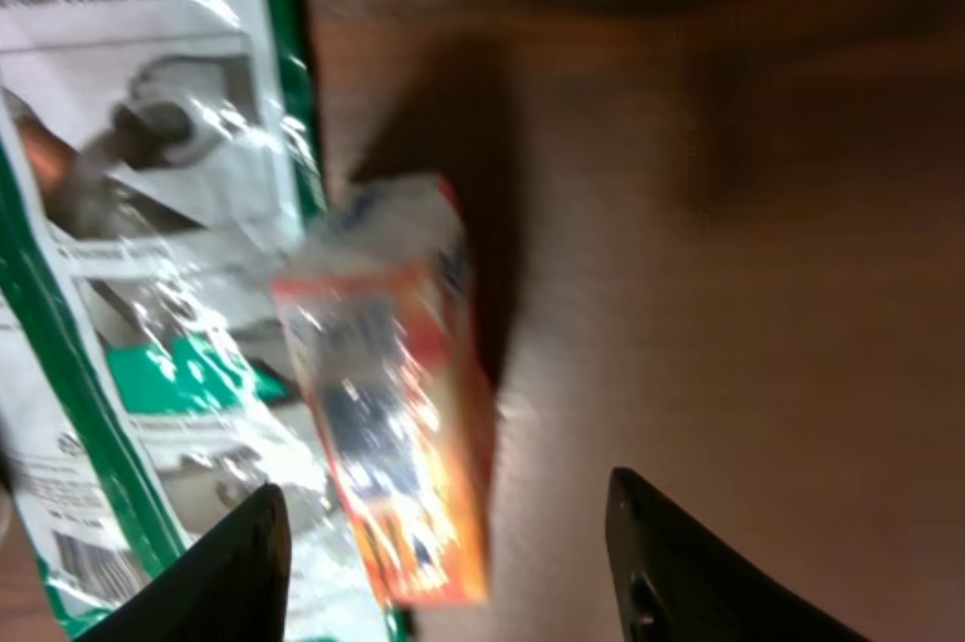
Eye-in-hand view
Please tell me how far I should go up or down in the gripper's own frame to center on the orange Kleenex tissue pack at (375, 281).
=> 3.9 cm up
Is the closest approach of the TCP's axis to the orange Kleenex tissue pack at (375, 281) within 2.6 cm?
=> Nope
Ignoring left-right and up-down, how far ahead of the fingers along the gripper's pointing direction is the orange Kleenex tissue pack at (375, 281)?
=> Approx. 0.8 cm
